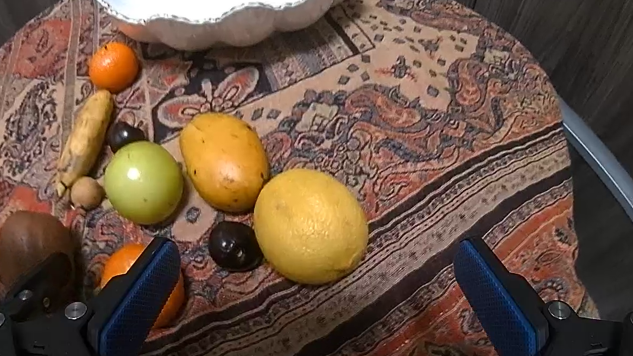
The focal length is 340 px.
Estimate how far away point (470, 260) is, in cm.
9.5
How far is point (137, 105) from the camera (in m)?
0.25
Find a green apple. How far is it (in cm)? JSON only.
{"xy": [144, 182], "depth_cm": 16.5}
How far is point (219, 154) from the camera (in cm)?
18.3
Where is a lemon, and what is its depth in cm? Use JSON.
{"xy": [310, 223], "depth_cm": 14.2}
